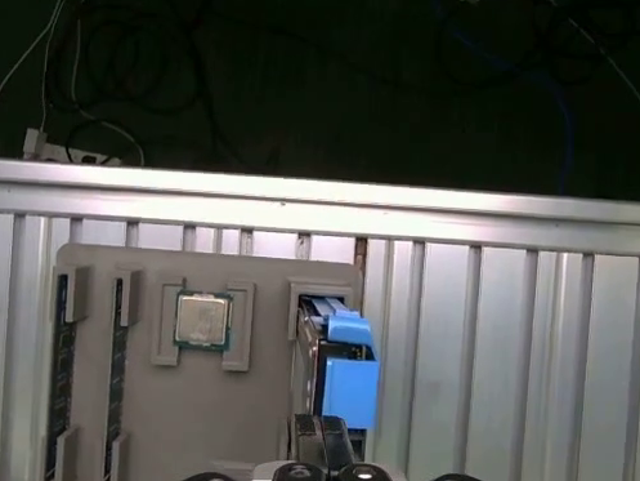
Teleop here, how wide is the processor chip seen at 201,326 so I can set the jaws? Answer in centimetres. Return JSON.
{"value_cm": 3.4}
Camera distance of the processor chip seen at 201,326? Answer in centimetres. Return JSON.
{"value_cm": 33.5}
